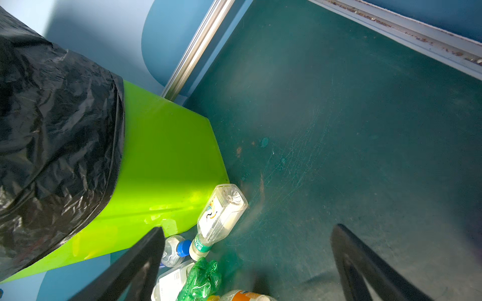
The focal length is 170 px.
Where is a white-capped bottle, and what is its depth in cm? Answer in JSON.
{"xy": [226, 205], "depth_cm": 29.6}
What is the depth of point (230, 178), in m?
0.377
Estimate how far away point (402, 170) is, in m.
0.201
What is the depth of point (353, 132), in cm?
24.2
